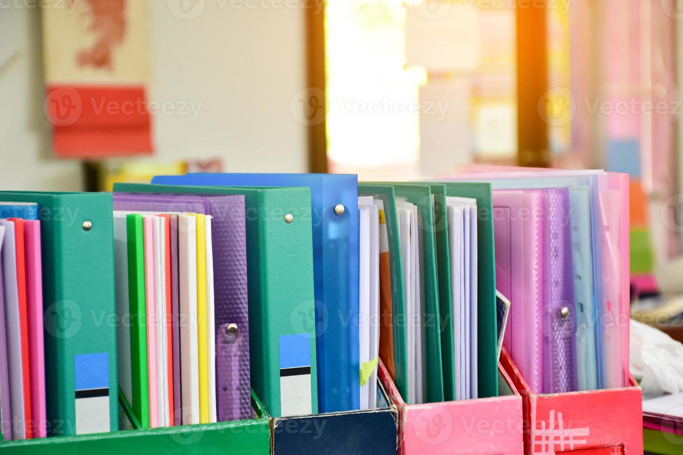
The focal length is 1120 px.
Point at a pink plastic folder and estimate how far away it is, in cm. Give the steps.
Location: (603, 253)
Edge pixels: (552, 169), (627, 386)
Size in the image = √((627 - 552)² + (386 - 169)²) = 230 px
True size ≈ 27.9 cm
Depth = focal length × true size / size in the image = 1120 × 27.9 / 230 = 135.9 cm
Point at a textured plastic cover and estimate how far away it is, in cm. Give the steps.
Location: (324, 273)
Edge pixels: (292, 175), (359, 406)
Size in the image = √((359 - 292)² + (406 - 175)²) = 241 px
True size ≈ 28.0 cm
Depth = focal length × true size / size in the image = 1120 × 28.0 / 241 = 130.1 cm
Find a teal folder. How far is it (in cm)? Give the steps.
Location: (274, 292)
Edge pixels: (247, 187), (305, 412)
Size in the image = √((305 - 247)² + (412 - 187)²) = 232 px
True size ≈ 26.4 cm
Depth = focal length × true size / size in the image = 1120 × 26.4 / 232 = 127.4 cm
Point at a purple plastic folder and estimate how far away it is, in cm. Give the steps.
Location: (222, 284)
Edge pixels: (193, 196), (251, 415)
Size in the image = √((251 - 193)² + (415 - 196)²) = 227 px
True size ≈ 25.8 cm
Depth = focal length × true size / size in the image = 1120 × 25.8 / 227 = 127.3 cm
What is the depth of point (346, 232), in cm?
129.7
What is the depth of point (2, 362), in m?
1.187
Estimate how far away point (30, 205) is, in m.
1.223
